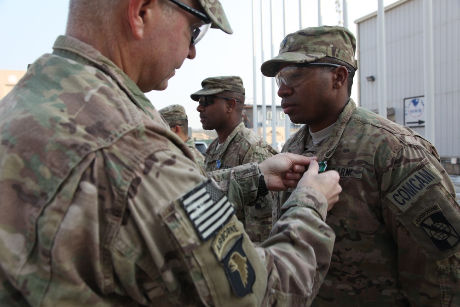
the black sunglasses @ (210,100) or the eyeglasses @ (298,73) nearer to camera Answer: Looks like the eyeglasses.
Compare the depth of the soldier in multicam uniform @ (234,145) and the subdued american flag patch @ (207,209); which is closer to the camera? Answer: That's the subdued american flag patch.
Measure the black sunglasses @ (210,100) for me, longest side. A rough figure will do. Answer: I'd put the black sunglasses @ (210,100) at 16 cm.
How far is the camouflage patrol cap with brim @ (313,48) from where the picture was taken? A rough figure will do. Answer: I'd estimate 100 cm.
Compute the norm of the vector from the camouflage patrol cap with brim @ (313,48) to the soldier in multicam uniform @ (234,145). A rough figure will do. Answer: Around 65 cm, point to point.
Next: overall length of the camouflage patrol cap with brim @ (313,48). A rough figure will do. Answer: 21 cm end to end.
